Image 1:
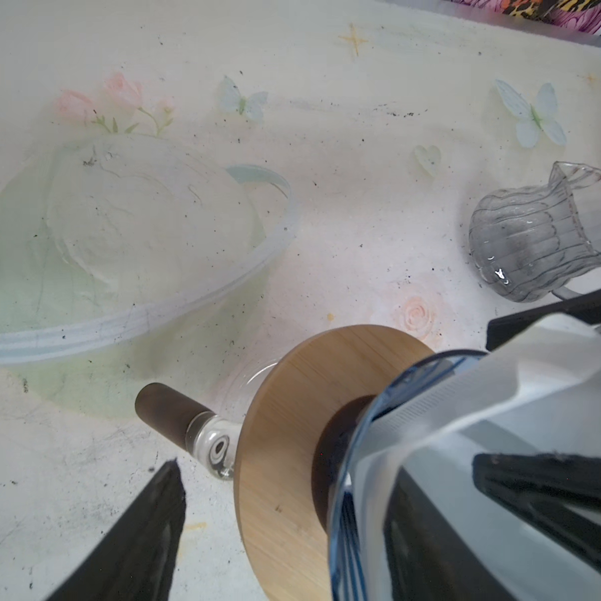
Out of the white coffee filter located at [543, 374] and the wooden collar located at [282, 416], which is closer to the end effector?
the wooden collar
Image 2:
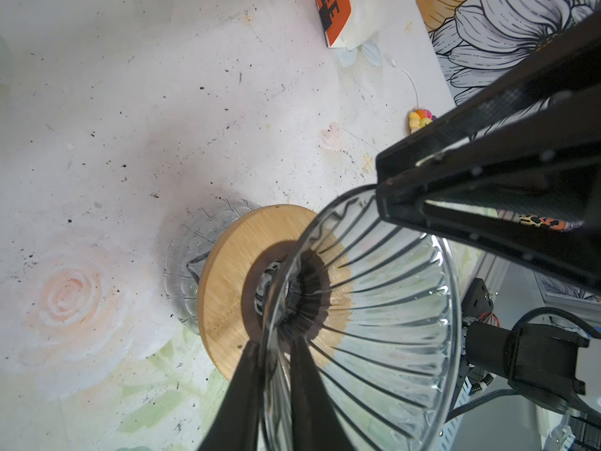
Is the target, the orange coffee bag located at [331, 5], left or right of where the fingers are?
right
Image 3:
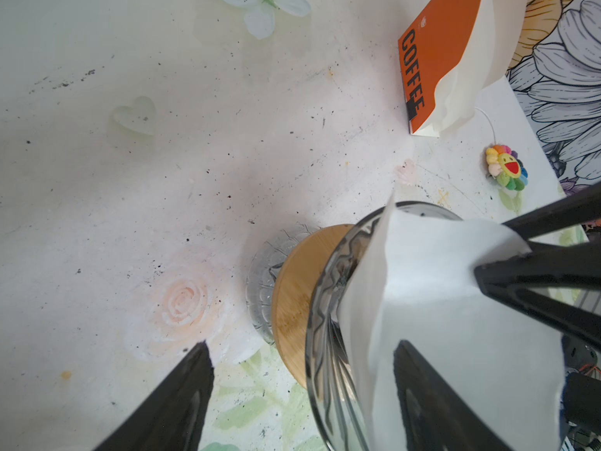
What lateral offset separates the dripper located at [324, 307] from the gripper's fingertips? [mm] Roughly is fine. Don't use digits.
right: nine millimetres
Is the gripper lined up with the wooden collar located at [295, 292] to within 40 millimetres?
yes
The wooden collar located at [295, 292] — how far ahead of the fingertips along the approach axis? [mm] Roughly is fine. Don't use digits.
fifty-five millimetres
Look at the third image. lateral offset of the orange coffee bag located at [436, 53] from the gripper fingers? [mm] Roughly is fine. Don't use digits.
right: one hundred fifty-one millimetres
